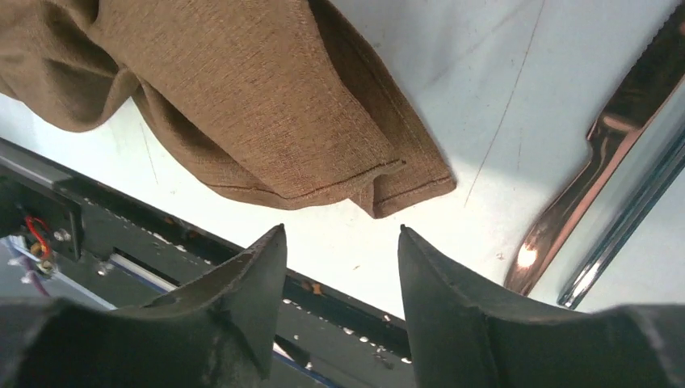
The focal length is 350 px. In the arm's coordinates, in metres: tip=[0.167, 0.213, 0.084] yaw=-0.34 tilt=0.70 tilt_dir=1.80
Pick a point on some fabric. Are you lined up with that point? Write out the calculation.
Fabric: pixel (275, 107)
Spot straight below the gripper: (389, 190)
Error right in the image ≈ -0.053 m
Error up in the image ≈ 0.049 m
Image right, in the arm's axes = (cos(yaw), sin(yaw)) = (cos(-0.34), sin(-0.34)) = (0.943, -0.333)
Image up, in the arm's axes = (-sin(yaw), cos(yaw)) = (0.333, 0.943)
Move = error right × image right + error up × image up = -0.053 × (0.943, -0.333) + 0.049 × (0.333, 0.943) = (-0.034, 0.064) m
Target = tip + move = (0.167, 0.213) + (-0.034, 0.064) = (0.133, 0.277) m
Distance to move = √((-0.034)² + 0.064²) = 0.072 m
Lined up (within 0.02 m)? 0.072 ≥ 0.02, so no
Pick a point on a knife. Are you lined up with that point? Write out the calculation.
Knife: pixel (650, 82)
Spot straight below the gripper: (389, 190)
Error right in the image ≈ 0.115 m
Error up in the image ≈ 0.063 m
Image right, in the arm's axes = (cos(yaw), sin(yaw)) = (cos(-0.34), sin(-0.34)) = (0.943, -0.333)
Image up, in the arm's axes = (-sin(yaw), cos(yaw)) = (0.333, 0.943)
Move = error right × image right + error up × image up = 0.115 × (0.943, -0.333) + 0.063 × (0.333, 0.943) = (0.129, 0.021) m
Target = tip + move = (0.167, 0.213) + (0.129, 0.021) = (0.296, 0.234) m
Distance to move = √(0.129² + 0.021²) = 0.131 m
Lined up (within 0.02 m)? 0.131 ≥ 0.02, so no
